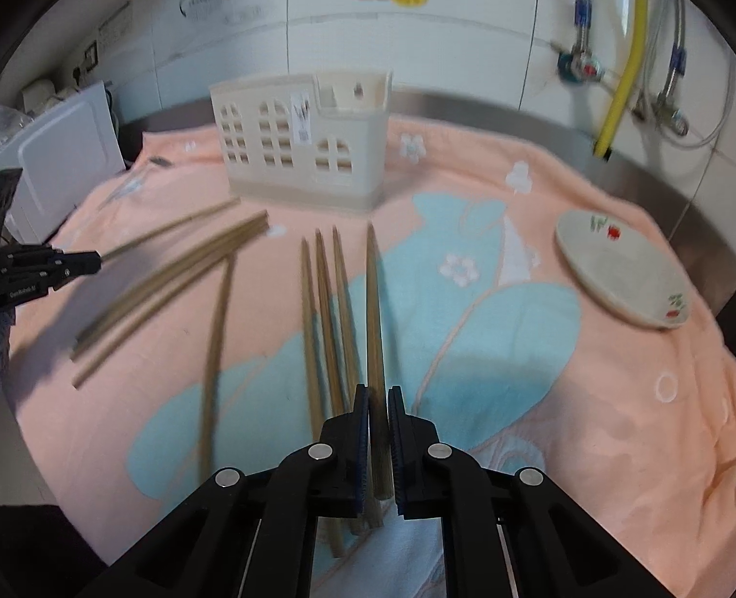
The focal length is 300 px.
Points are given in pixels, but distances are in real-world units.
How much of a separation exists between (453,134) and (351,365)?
12.31 inches

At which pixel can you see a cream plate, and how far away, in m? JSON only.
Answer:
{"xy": [622, 271], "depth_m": 0.243}

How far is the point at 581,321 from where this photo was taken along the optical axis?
0.20 meters

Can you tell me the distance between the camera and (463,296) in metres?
0.22

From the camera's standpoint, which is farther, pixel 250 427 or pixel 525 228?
pixel 525 228

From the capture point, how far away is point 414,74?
12.17 inches

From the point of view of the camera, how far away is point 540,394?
0.528 feet

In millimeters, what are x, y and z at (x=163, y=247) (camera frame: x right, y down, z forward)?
(-219, -59, 263)

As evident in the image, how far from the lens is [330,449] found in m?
0.07

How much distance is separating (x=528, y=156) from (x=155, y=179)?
0.57m

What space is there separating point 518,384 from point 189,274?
273 mm

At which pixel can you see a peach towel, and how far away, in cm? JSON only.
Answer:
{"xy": [617, 377], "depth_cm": 16.3}

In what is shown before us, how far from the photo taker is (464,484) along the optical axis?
5.8 centimetres

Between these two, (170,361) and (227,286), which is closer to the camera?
(170,361)

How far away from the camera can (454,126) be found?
321 millimetres

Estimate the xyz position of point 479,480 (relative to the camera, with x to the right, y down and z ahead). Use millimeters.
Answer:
(27, 43, 58)

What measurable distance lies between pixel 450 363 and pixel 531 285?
0.388 feet

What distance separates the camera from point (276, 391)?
16.6cm

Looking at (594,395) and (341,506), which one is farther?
(594,395)
